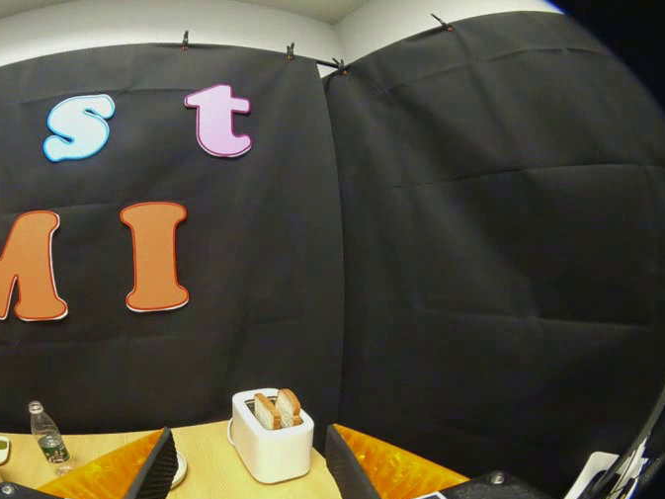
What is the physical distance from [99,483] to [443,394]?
2.589 ft

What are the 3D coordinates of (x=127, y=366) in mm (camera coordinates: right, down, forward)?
(-499, 327, 617)

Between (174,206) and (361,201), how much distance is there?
0.538 m

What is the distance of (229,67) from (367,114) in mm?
467

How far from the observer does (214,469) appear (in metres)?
0.451

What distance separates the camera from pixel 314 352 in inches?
35.49

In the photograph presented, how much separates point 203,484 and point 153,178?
802 mm

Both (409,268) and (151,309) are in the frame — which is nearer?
(151,309)

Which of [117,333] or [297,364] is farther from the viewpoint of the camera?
[297,364]

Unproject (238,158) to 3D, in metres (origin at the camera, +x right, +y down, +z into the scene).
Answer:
(-0.244, -0.293, 0.825)

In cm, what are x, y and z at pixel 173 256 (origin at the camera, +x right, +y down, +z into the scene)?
(-38.6, 1.2, 70.6)

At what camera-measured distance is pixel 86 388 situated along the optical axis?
543 mm

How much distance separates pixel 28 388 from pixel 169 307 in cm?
48.5

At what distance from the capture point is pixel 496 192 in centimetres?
66.6

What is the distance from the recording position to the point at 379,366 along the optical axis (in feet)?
2.744

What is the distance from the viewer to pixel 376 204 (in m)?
0.920

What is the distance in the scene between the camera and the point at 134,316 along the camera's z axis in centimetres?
64.0

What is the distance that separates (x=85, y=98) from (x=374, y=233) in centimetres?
92.0

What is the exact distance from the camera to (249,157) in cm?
84.3

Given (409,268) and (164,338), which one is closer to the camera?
(164,338)

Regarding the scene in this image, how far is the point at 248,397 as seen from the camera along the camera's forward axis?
1.786 ft
